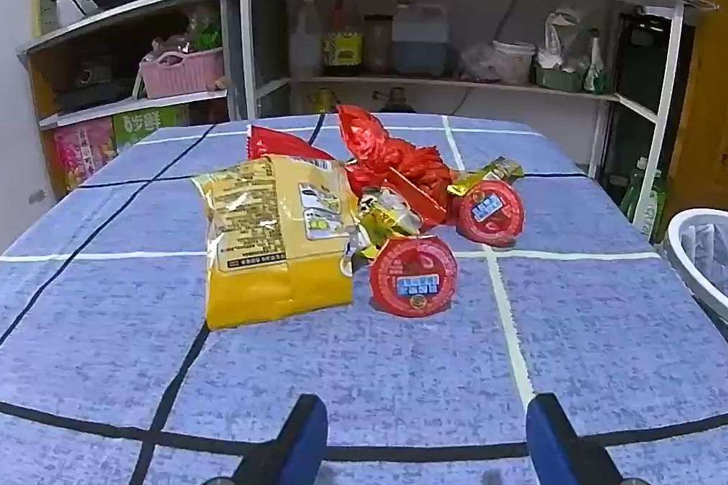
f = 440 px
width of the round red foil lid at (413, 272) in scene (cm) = 4.6
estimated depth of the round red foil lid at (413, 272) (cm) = 23.2
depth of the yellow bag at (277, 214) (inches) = 9.2
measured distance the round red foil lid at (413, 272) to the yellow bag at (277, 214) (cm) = 8.3
